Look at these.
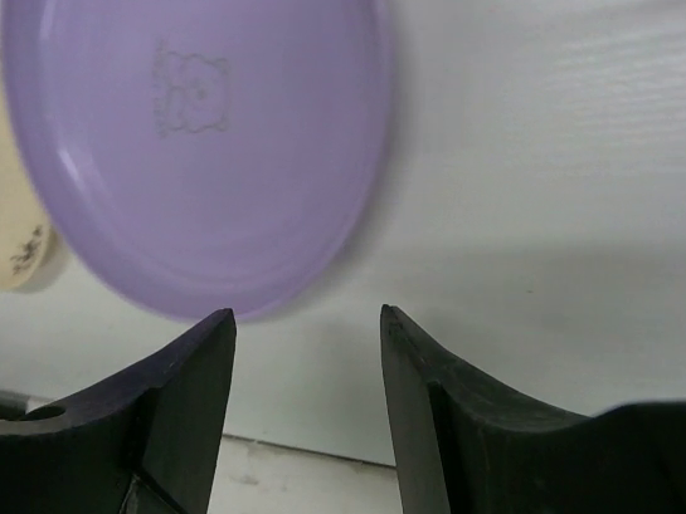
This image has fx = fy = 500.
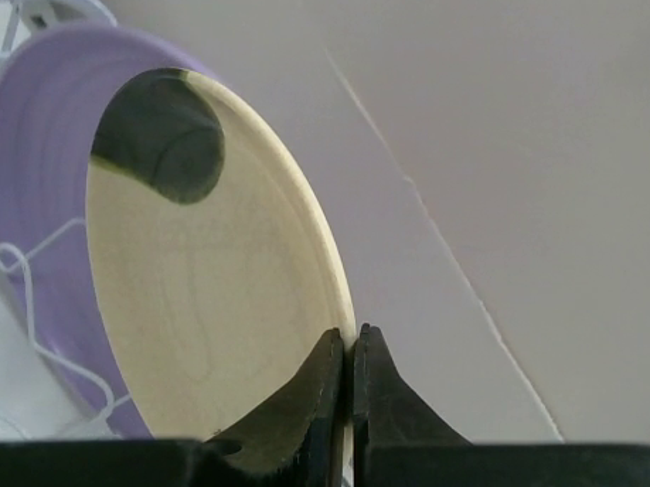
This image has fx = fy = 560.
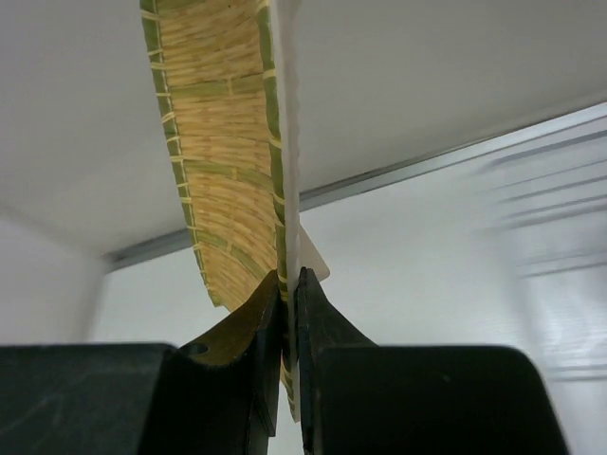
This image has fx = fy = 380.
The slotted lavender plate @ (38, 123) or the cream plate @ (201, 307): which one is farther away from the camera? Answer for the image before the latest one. The slotted lavender plate
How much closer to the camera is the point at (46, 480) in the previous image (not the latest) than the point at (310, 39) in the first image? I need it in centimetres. 15.4 centimeters
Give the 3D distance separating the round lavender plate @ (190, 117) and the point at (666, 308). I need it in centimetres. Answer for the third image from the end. Approximately 19.6 centimeters
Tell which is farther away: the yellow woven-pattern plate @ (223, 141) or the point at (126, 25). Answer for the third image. The point at (126, 25)
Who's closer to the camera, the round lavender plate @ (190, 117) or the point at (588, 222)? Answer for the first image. The point at (588, 222)
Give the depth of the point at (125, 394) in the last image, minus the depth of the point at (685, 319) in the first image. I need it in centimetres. -12.6 centimeters
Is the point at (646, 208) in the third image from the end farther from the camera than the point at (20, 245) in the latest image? Nope
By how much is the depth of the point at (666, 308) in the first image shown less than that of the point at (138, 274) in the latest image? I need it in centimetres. 57.7 centimeters
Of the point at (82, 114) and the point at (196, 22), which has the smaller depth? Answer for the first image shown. The point at (196, 22)
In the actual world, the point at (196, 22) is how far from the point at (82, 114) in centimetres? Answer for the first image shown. Approximately 8.7 centimeters
